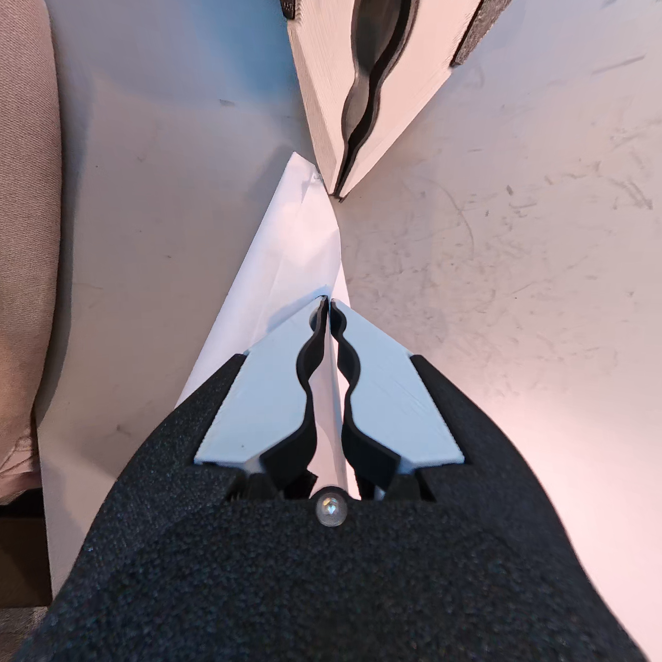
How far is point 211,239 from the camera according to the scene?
152mm

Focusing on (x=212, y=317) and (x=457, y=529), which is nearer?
(x=457, y=529)

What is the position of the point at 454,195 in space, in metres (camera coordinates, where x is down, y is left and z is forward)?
(-0.074, -0.068, 0.152)

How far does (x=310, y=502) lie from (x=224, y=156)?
164mm

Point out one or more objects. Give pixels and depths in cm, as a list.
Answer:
- paper (293, 258): 15.2 cm
- open tabletop (519, 250): 15.7 cm

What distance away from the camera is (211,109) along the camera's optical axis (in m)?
0.14

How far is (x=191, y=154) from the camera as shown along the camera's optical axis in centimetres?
14.5

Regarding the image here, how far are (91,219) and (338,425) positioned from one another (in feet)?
0.59

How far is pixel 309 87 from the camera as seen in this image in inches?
4.12

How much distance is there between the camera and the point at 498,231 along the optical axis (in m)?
0.15

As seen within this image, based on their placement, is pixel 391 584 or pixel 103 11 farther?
pixel 103 11

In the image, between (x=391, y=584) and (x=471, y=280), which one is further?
(x=471, y=280)

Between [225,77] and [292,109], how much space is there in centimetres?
3.7

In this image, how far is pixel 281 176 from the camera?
14.8 cm

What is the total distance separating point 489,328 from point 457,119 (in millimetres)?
114

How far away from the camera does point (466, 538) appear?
1.89 inches

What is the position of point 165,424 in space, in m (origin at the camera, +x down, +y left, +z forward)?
(0.024, 0.043, 0.072)

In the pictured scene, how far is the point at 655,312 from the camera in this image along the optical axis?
0.538ft
